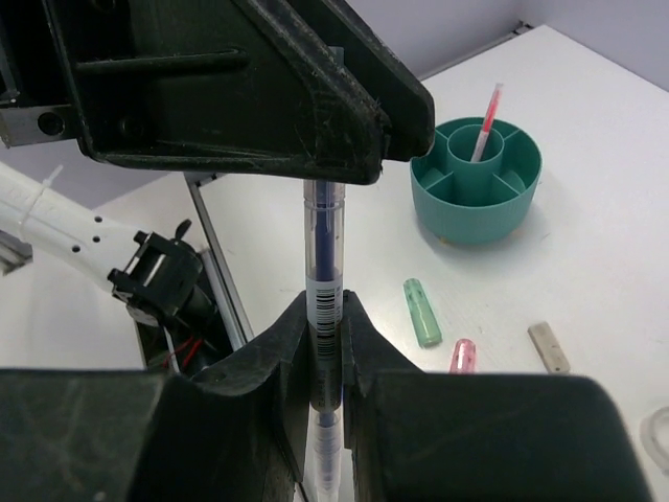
Prompt: the depth at point (267, 335)?
A: 9.9 centimeters B: 44.4 centimeters C: 4.7 centimeters D: 20.9 centimeters
Response: A

Prompt: What is the depth value of point (309, 388)?
A: 6.2 centimeters B: 12.4 centimeters C: 24.9 centimeters
Response: B

Prompt: Camera-to-point (544, 230) range?
A: 51.8 centimeters B: 31.3 centimeters C: 85.7 centimeters
Response: A

Prompt: Give me the range from the camera to point (506, 339).
A: 22.9 centimeters B: 45.2 centimeters
Response: B

Prompt: From where this photo was taken, how far away is point (567, 166)?
A: 14.7 centimeters B: 56.7 centimeters C: 7.5 centimeters D: 28.9 centimeters
Response: B

Prompt: Which is farther away in this picture, point (269, 385) or point (135, 54)?
A: point (135, 54) B: point (269, 385)
Response: A

Prompt: Estimate, in the real 3D scene, the distance from point (506, 339) to point (544, 230).
A: 47.6 centimeters B: 9.1 centimeters C: 27.5 centimeters D: 15.8 centimeters
Response: D

